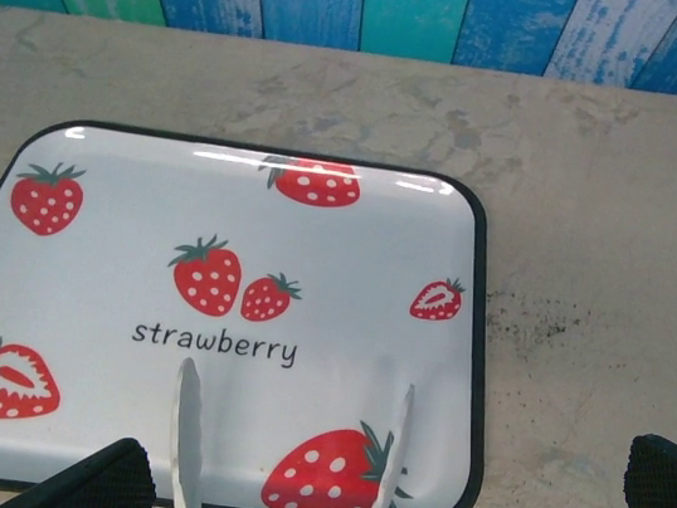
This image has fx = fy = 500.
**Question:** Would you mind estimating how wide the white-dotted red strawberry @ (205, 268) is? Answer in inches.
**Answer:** around 1.8 in

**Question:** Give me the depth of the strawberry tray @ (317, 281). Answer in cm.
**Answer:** around 35.7 cm

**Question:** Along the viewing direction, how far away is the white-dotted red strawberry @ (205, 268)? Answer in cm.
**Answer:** around 35.3 cm

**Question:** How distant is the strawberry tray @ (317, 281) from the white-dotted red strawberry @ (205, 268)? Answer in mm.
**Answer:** around 80 mm

